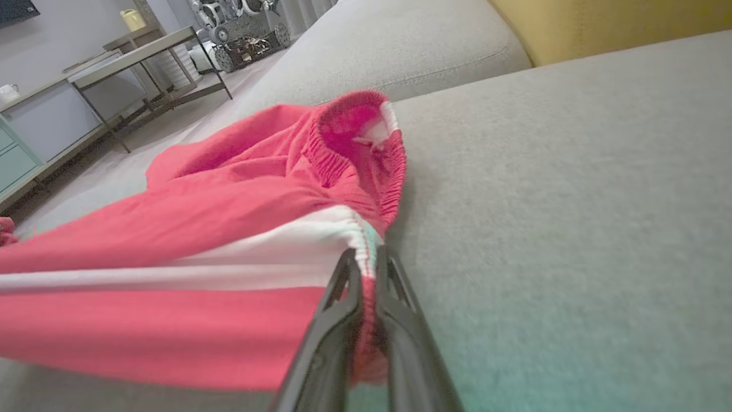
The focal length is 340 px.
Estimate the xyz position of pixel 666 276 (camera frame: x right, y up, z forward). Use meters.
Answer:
(0.118, -0.028, 0.129)

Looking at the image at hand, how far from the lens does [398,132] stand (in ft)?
0.66

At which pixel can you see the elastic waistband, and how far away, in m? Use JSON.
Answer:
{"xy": [366, 134], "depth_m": 0.214}

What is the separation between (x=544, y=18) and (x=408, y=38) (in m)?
0.21

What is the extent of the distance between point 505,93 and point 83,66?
2.92 m

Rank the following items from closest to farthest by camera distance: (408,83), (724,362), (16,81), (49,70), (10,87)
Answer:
(724,362) → (408,83) → (10,87) → (16,81) → (49,70)

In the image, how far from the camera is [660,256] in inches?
5.35

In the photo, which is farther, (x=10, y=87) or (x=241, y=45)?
(x=241, y=45)

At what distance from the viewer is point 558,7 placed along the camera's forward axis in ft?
1.49

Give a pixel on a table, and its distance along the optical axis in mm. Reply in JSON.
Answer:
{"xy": [145, 52], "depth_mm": 1923}

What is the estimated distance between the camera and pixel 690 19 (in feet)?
1.29

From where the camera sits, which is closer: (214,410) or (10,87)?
(214,410)

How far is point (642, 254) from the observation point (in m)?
0.14

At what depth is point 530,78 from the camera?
31.1 cm

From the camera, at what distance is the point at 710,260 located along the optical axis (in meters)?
0.13

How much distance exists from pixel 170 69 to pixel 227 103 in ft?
3.67

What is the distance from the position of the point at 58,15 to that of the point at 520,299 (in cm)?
356.1

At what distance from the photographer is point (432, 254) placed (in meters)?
0.17

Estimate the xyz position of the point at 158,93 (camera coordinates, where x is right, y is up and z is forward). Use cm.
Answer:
(-165.7, 89.6, 274.4)
